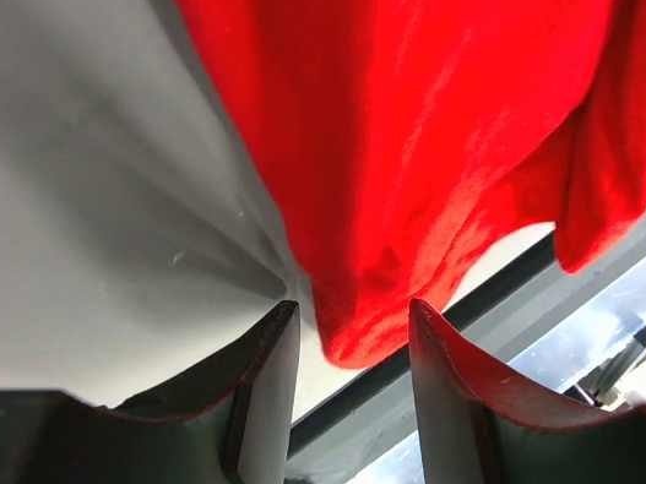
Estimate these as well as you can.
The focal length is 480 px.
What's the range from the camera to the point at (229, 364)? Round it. 9 cm
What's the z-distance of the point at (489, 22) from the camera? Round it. 10 cm
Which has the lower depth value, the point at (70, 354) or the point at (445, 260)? the point at (70, 354)
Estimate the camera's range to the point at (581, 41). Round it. 11 cm
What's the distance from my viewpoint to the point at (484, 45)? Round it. 10 cm
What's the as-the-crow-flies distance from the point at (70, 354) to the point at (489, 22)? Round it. 13 cm
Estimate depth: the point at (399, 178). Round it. 12 cm
